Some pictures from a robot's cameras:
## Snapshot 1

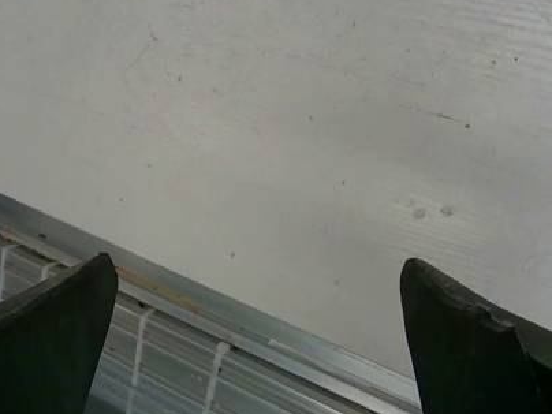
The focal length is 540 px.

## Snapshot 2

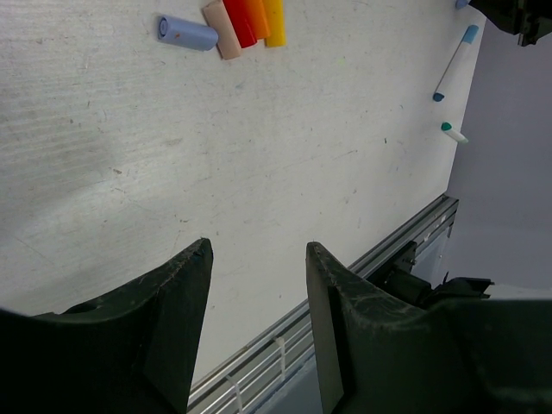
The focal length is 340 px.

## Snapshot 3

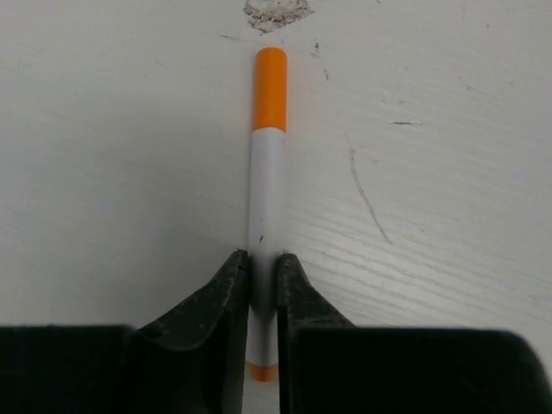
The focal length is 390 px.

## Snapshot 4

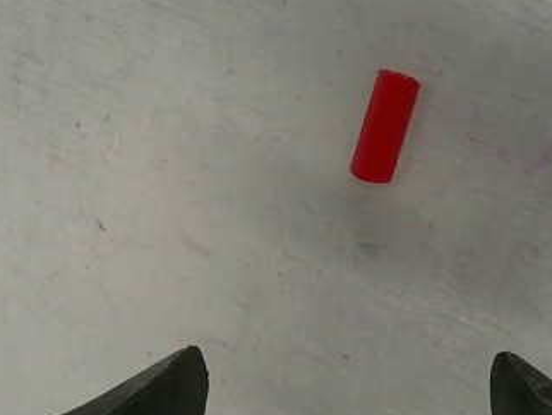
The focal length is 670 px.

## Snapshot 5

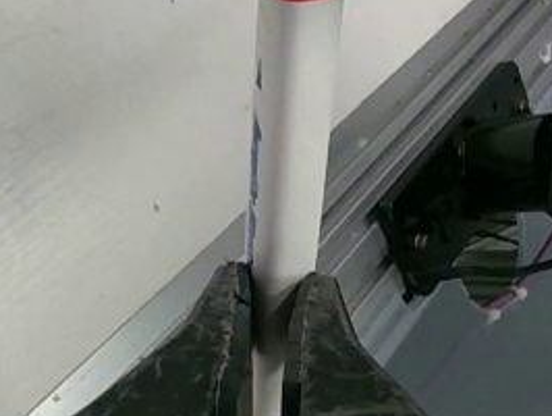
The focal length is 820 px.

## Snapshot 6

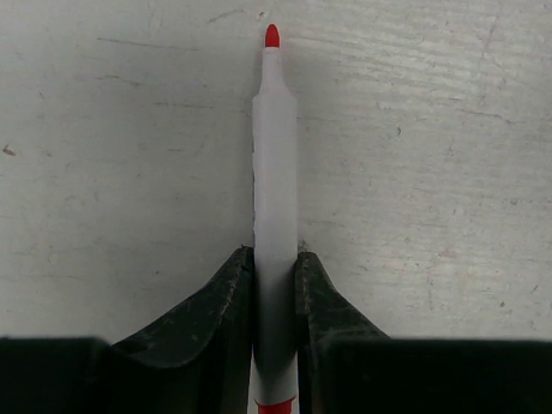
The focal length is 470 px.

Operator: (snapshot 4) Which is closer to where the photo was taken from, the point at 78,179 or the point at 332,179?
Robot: the point at 332,179
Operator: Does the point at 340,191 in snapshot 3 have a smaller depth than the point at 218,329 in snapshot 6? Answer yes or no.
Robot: no
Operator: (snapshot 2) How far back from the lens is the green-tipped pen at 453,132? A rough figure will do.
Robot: 53cm
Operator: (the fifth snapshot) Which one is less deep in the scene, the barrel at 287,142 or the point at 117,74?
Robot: the barrel at 287,142
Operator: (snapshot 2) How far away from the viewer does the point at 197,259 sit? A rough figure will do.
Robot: 13cm
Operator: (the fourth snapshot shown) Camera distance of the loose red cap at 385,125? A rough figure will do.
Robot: 19cm
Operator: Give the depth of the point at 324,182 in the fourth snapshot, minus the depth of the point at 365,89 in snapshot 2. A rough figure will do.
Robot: -12cm
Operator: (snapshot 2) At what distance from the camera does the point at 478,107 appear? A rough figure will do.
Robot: 60cm
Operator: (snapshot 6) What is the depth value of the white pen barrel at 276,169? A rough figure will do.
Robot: 13cm
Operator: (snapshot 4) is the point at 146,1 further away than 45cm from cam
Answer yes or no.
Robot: no
